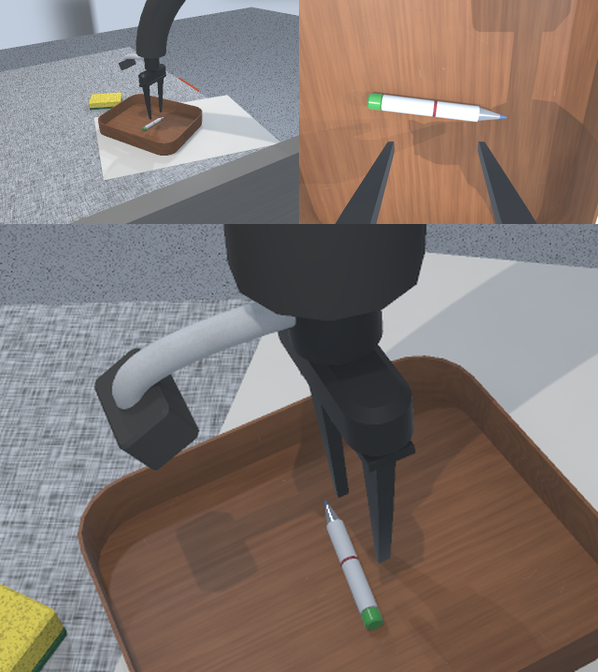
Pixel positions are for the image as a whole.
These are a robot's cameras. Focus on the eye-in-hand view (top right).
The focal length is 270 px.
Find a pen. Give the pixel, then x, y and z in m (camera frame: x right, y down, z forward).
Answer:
[430,108], at (-0.011, -0.002, 0.166)

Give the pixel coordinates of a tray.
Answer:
[441,57]

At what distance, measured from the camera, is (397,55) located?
161 millimetres

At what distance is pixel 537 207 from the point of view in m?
0.22

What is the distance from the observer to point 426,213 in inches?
8.59

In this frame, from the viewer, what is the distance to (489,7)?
0.15 m

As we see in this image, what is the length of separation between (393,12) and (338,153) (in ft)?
0.35

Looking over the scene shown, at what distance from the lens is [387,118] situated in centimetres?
17.9

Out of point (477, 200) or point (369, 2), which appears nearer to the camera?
point (369, 2)

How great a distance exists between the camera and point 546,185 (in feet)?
0.68

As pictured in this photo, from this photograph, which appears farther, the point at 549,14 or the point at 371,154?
the point at 371,154

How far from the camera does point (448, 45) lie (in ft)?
0.52

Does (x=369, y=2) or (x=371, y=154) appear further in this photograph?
(x=371, y=154)

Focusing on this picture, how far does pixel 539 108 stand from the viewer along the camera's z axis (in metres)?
0.18

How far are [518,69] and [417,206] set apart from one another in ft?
0.43

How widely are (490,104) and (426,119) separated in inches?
1.71

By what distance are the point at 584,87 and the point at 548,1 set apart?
5.9 centimetres

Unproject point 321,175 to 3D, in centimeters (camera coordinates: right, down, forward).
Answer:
(-9.6, 4.9, 20.0)

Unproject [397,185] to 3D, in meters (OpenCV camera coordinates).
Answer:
(-0.039, 0.057, 0.205)
